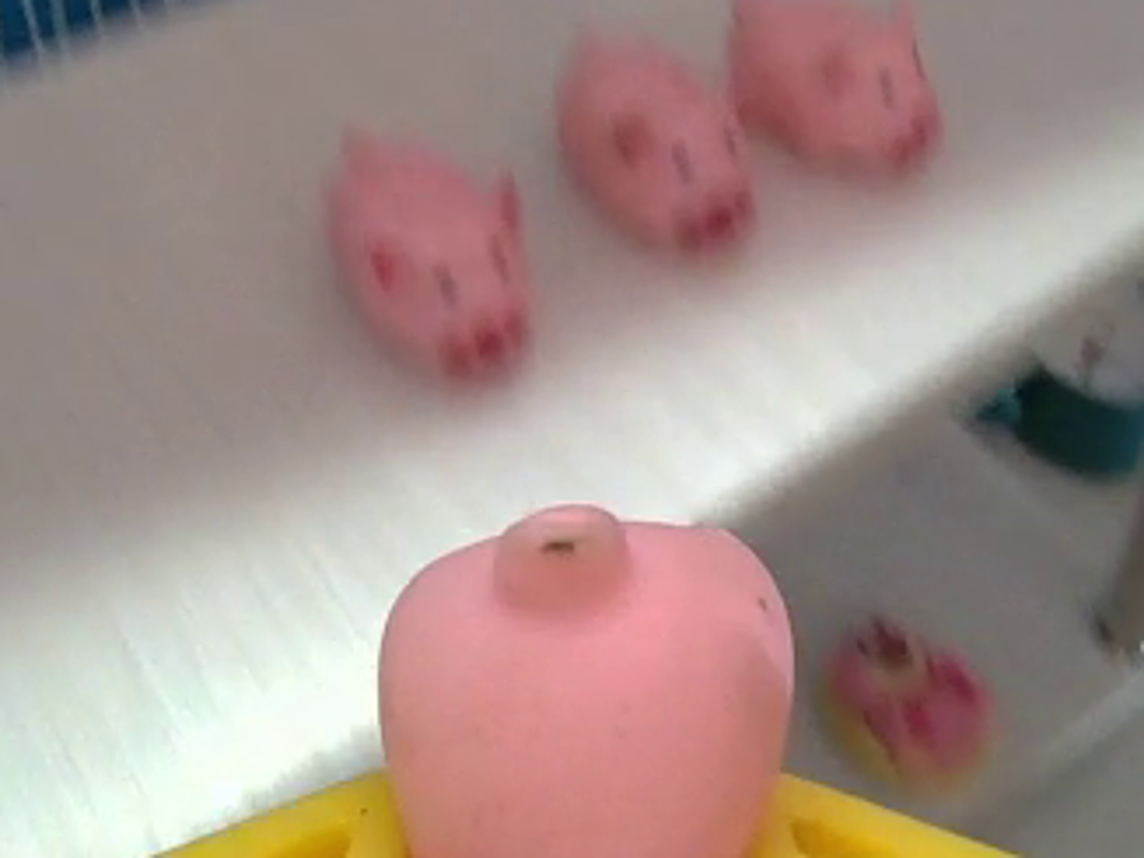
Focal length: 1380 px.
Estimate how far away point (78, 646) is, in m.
0.22
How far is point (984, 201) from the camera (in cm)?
28.0
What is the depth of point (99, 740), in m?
0.21
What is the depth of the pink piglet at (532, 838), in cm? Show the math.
Actual span ~ 2.0 cm
Edges: (404, 838), (750, 838)
Apparent span = 750 - 404 = 346 px
Depth = focal length * actual span / apparent span = 1380 * 2.0 / 346 = 8.0 cm
